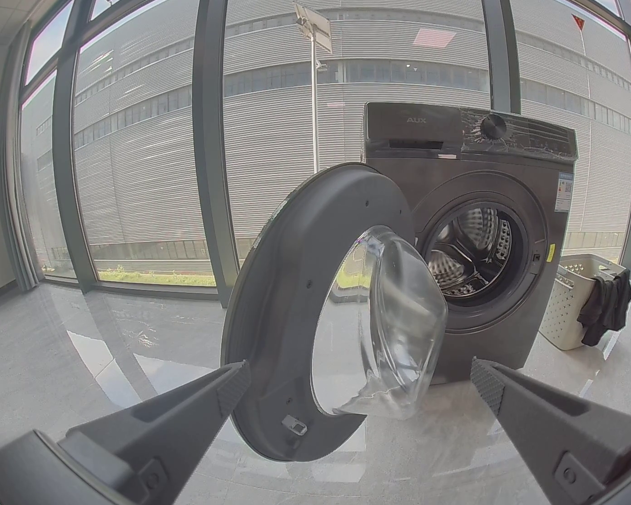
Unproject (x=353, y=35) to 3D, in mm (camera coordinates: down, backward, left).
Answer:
(-1026, -853, -139)

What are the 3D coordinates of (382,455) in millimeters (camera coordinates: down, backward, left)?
(534, -485, -152)

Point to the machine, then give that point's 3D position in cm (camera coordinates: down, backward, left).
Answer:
(473, 225), at (-9.5, -71.1, -54.9)

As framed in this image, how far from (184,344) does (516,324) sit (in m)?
1.30

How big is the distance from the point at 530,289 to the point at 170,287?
6.029 ft

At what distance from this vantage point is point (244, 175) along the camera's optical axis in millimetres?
1177

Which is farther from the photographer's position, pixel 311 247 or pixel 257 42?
pixel 257 42

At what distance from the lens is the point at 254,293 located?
0.630ft

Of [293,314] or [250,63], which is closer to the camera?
[293,314]

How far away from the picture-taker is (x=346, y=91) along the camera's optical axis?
959mm

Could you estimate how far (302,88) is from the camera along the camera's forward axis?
3.244 feet

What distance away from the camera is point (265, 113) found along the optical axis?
105.7 cm

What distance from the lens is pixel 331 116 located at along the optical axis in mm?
1010

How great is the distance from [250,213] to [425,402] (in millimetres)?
1138

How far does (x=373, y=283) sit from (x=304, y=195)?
0.403 ft

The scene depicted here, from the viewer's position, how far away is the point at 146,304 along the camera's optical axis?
136.0 cm

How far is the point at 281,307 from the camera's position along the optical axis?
0.20 meters

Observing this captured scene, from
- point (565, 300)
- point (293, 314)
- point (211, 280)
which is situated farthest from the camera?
point (211, 280)
